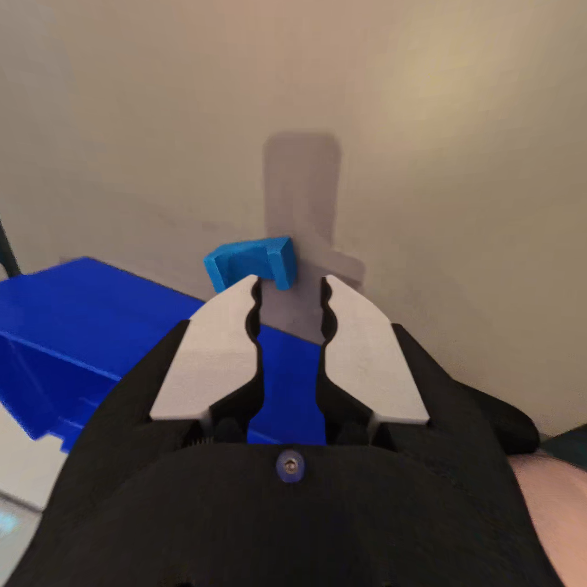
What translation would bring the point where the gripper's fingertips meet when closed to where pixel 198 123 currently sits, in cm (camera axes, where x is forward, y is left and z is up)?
(1.4, 6.0, 10.1)

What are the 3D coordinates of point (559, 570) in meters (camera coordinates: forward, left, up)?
(0.154, -0.166, -0.173)

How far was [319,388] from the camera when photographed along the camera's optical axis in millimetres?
76

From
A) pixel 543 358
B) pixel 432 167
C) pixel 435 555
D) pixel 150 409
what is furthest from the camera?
pixel 543 358

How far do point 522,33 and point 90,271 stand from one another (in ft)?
1.073

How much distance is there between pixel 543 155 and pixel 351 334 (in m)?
0.144

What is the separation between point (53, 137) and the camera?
0.186 m

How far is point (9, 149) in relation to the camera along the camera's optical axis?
201 mm

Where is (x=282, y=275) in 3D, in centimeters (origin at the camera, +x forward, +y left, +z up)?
(16.9, 0.8, 1.3)

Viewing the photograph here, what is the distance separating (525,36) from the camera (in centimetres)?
10.9

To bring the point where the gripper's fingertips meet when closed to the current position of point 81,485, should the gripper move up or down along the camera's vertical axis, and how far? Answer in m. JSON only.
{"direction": "down", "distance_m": 0.046}

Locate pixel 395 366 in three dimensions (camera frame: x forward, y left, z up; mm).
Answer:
(77, -32, -23)

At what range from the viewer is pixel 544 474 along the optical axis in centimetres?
19.8

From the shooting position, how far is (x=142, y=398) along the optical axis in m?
0.066

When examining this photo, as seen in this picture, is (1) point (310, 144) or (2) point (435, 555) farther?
(1) point (310, 144)

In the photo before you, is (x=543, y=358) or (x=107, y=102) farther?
(x=543, y=358)

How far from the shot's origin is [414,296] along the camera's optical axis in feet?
0.614

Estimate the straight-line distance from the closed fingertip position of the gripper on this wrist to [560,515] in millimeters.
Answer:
250

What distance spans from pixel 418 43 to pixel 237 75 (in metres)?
0.094

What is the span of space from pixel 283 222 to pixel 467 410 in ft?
0.497

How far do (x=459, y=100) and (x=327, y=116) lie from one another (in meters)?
0.067

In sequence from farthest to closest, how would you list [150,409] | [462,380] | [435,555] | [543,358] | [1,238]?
[1,238] → [462,380] → [543,358] → [150,409] → [435,555]

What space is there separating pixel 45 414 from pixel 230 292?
12.87 inches

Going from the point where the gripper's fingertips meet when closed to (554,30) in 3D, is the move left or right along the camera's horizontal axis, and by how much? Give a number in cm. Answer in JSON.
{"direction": "right", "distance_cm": 11.3}

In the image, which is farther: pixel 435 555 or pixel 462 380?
pixel 462 380

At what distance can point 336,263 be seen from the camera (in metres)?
0.187

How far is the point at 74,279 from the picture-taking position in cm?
21.2
